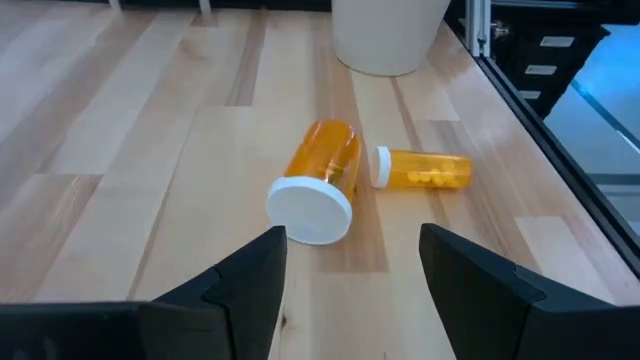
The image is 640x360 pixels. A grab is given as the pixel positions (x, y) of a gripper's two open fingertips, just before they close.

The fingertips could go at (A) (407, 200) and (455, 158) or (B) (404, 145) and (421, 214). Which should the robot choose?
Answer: B

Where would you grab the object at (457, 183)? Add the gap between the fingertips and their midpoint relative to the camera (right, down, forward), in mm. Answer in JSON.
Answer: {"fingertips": [[404, 144], [428, 215]], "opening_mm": 65, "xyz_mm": [62, -4, 218]}

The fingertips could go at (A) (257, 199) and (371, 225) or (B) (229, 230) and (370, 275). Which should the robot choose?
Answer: A

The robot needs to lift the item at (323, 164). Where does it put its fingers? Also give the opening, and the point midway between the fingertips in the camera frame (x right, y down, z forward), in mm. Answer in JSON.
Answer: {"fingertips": [[273, 176], [372, 192]], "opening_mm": 61, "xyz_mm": [-1, 1, 198]}

